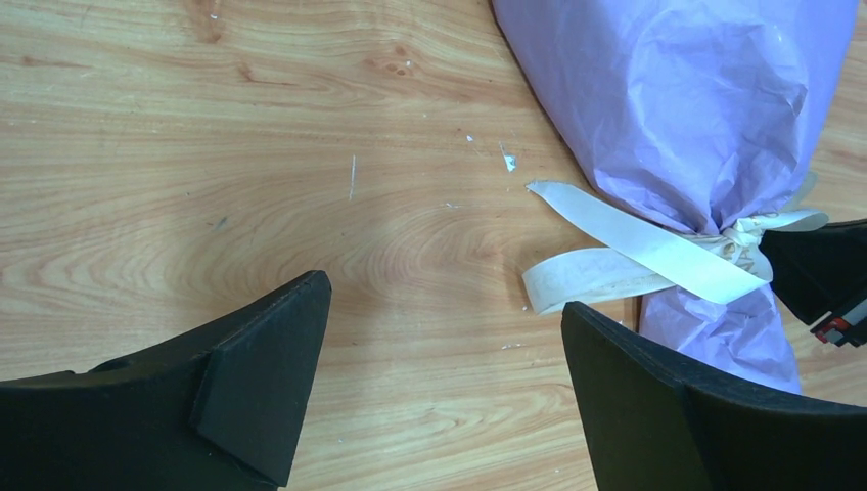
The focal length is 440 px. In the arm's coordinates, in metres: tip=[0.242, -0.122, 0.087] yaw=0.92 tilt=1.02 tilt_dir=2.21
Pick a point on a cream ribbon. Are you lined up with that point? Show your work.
Cream ribbon: at (651, 260)
Where the gripper would land if lowered straight down: (374, 298)
Error right in the picture ≈ 0.149 m
Error up in the picture ≈ 0.024 m
Picture right, in the arm's axes = (cos(yaw), sin(yaw)) = (cos(0.92), sin(0.92)) = (0.606, 0.796)
Picture up, in the arm's axes = (-sin(yaw), cos(yaw)) = (-0.796, 0.606)
Move = error right · picture right + error up · picture up = 0.149 · (0.606, 0.796) + 0.024 · (-0.796, 0.606) = (0.071, 0.133) m
Goal = tip + move = (0.242, -0.122) + (0.071, 0.133) = (0.313, 0.011) m
Length of the move = √(0.071² + 0.133²) = 0.151 m
Lined up (within 0.02 m)? 0.151 ≥ 0.02, so no
